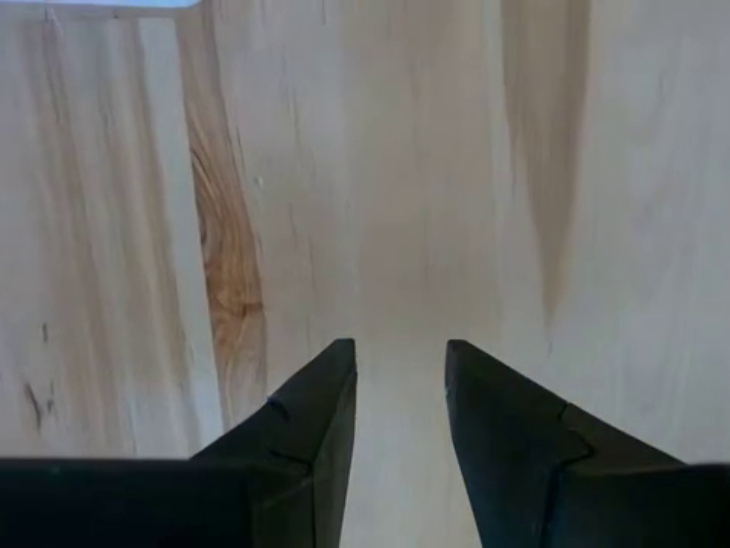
The estimated depth of the spot at pixel x=469, y=294 from the camera is 15 centimeters.
The distance between the lens and the spot at pixel x=90, y=430 is 14 centimeters.
The distance from the camera to the spot at pixel x=534, y=139 is 15 centimeters.
The camera sees the spot at pixel x=57, y=341 at a depth of 14 centimeters.
The range from the camera to the spot at pixel x=3, y=89 is 13 centimeters.
A straight line from the spot at pixel x=213, y=67 to the spot at pixel x=469, y=294 would be 10 centimeters long.
The z-distance from the camera to the spot at pixel x=213, y=67 is 14 centimeters.
